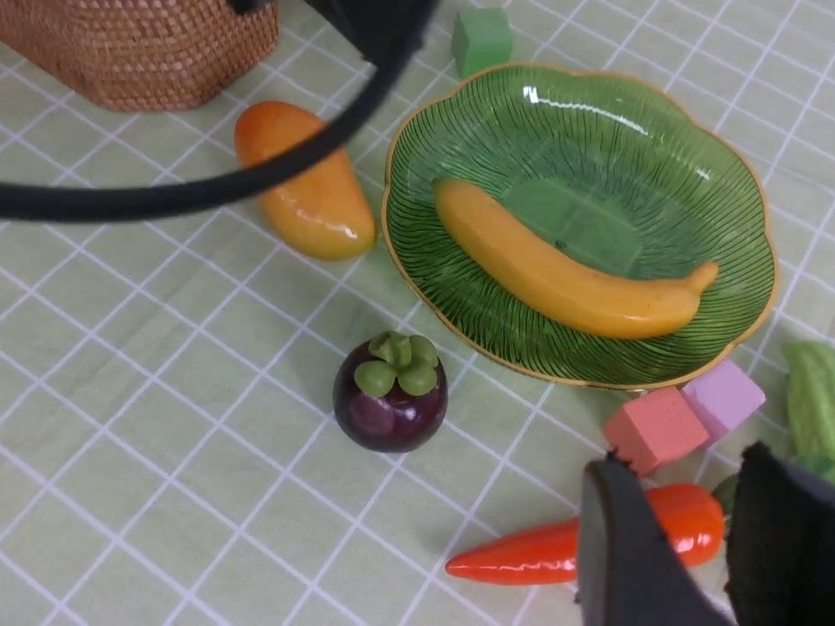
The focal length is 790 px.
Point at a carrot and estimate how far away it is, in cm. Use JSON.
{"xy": [527, 557], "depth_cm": 38.5}
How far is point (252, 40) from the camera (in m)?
0.549
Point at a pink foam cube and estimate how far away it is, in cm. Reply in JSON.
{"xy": [655, 431], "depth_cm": 42.9}
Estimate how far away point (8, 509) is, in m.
0.412
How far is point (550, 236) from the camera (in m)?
0.533
